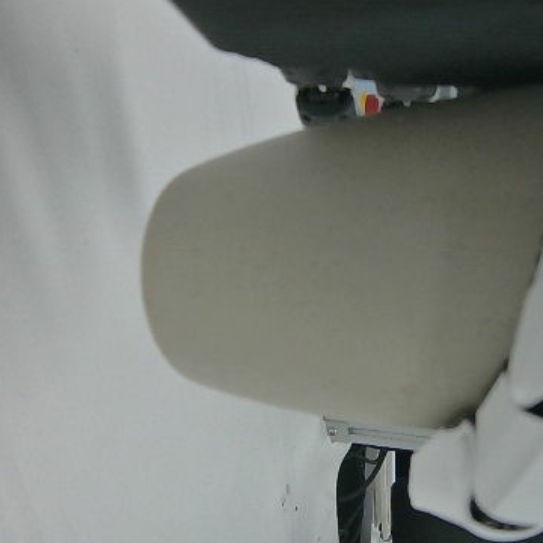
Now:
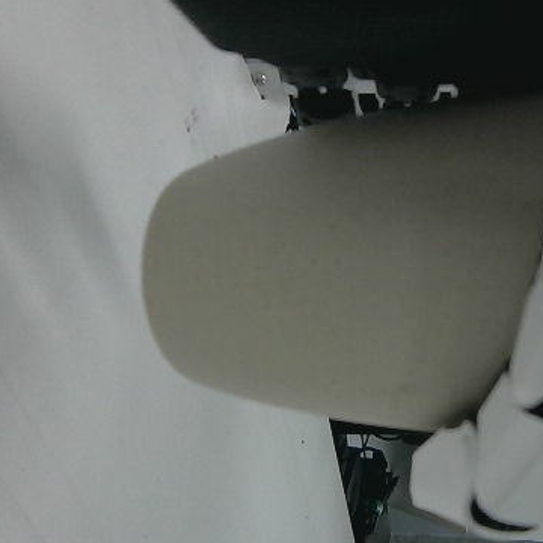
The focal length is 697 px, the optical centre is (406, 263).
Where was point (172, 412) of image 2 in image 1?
out of view
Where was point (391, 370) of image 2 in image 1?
moved
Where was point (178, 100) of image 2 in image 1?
[280, 487]
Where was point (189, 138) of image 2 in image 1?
[282, 509]
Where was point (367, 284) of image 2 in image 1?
moved
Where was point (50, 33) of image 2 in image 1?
[220, 509]
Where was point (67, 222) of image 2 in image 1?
out of view
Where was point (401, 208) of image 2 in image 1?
moved
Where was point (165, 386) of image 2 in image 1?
out of view
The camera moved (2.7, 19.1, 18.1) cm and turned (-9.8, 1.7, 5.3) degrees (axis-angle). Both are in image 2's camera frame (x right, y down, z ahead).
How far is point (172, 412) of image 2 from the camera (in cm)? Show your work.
Same point in image 1: out of view, so can't triangulate
Depth by eye ~ 41.5 cm
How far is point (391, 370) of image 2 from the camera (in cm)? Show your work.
Same point in image 1: it moved, so can't triangulate
Depth by eye ~ 11.4 cm
